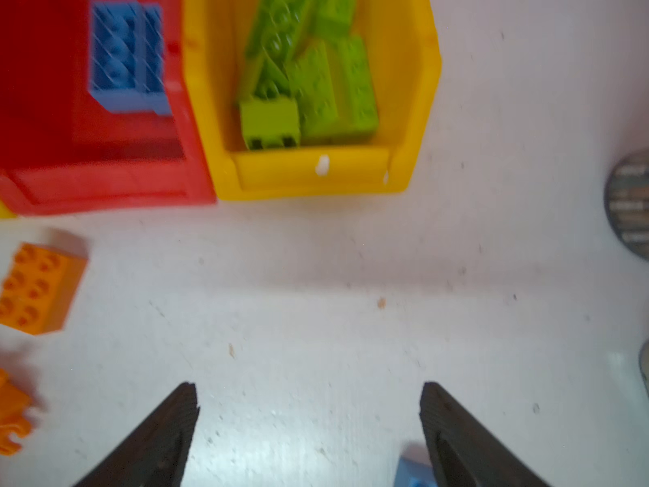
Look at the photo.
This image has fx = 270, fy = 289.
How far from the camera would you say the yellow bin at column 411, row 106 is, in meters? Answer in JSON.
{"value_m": 0.14}
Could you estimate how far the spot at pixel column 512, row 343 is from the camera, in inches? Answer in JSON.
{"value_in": 8}
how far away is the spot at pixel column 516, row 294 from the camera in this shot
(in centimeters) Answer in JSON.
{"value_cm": 21}
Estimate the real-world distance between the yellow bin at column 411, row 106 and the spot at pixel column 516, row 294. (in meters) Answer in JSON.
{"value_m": 0.15}
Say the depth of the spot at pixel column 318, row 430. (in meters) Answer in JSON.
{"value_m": 0.19}
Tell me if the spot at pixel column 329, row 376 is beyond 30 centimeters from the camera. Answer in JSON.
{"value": false}
